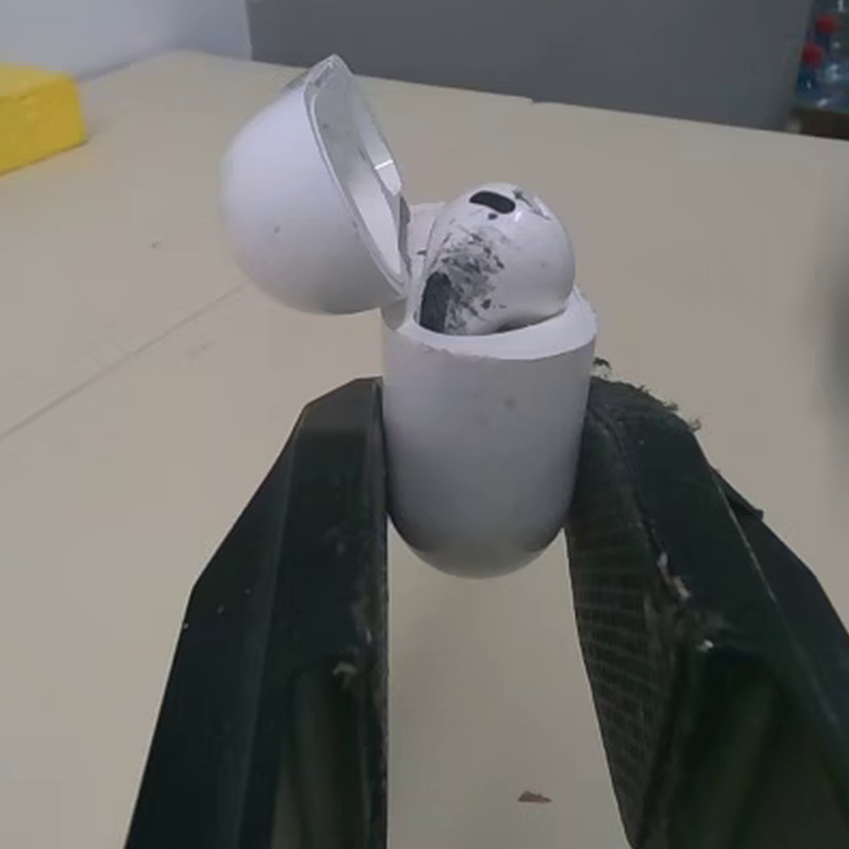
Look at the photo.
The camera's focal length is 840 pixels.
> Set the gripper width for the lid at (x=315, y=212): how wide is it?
17 millimeters
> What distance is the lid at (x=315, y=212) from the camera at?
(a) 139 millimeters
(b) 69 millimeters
(b)
